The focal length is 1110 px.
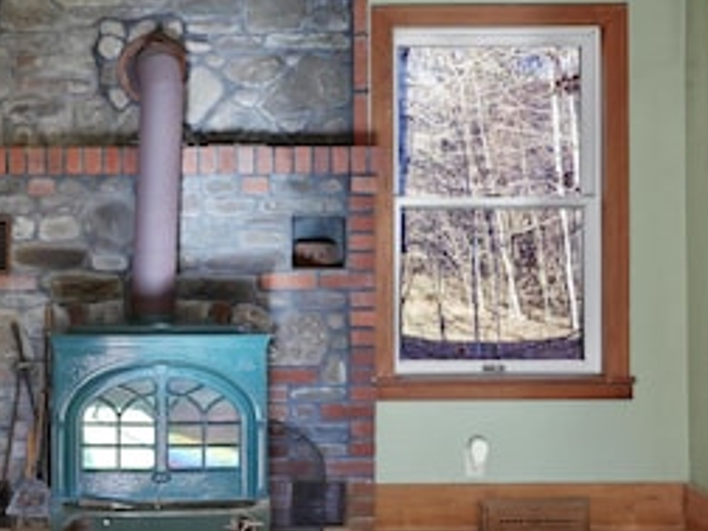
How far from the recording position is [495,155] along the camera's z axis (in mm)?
4651

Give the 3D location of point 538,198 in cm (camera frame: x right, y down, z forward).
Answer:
(71, -27, 467)

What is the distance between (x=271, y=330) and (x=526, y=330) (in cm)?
106

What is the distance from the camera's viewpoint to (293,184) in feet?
14.4

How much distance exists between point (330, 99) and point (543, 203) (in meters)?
0.95

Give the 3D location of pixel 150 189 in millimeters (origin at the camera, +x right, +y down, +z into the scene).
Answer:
(-732, -273, 3929)

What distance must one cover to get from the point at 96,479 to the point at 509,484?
178 centimetres

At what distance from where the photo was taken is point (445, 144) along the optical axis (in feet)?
15.1

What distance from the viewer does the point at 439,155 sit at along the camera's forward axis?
15.1 ft

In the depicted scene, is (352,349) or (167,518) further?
(352,349)

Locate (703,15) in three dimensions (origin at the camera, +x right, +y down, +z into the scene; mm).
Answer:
(1304, -960, 4573)

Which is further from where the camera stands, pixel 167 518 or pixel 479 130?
pixel 479 130

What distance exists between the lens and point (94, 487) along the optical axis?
11.9ft

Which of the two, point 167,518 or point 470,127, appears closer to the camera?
point 167,518

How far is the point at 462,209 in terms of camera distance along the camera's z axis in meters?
4.62

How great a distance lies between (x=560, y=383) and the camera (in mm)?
4663

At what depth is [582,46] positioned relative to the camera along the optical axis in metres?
4.72

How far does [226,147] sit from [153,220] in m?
0.50

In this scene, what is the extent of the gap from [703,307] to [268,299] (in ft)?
5.48

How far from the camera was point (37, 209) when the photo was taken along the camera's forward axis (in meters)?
4.20

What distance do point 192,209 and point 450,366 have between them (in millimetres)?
1235
